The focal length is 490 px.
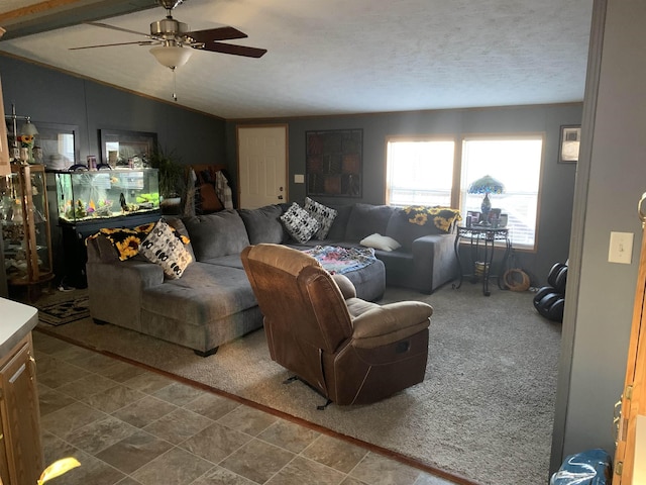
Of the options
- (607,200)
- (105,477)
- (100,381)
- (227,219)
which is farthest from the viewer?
(227,219)

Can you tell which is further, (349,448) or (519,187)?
(519,187)

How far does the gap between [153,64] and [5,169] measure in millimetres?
2992

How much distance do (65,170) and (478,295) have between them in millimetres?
4900

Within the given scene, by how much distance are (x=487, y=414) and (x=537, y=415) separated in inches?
11.8

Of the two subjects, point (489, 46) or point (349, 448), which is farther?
point (489, 46)

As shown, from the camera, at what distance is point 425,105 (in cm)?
609

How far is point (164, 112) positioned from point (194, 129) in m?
0.59

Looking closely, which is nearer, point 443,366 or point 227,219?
point 443,366

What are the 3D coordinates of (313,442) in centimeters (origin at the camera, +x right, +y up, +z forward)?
(-5, -109, 267)

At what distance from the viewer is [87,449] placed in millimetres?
2592

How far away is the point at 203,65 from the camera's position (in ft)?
17.2

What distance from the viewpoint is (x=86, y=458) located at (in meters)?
2.52

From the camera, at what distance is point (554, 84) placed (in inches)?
186

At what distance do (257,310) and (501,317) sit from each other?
7.71ft

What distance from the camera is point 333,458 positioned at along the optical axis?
2.53 m

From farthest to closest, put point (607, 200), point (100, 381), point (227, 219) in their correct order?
point (227, 219) → point (100, 381) → point (607, 200)

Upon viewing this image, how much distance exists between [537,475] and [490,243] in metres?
4.06

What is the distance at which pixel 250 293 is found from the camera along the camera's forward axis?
407 cm

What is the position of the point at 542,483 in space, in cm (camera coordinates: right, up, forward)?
(104, -115, 233)

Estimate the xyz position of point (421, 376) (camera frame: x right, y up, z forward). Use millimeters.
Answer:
(643, -874, 3203)

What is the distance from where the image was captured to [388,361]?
9.75 ft

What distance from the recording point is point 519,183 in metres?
5.93
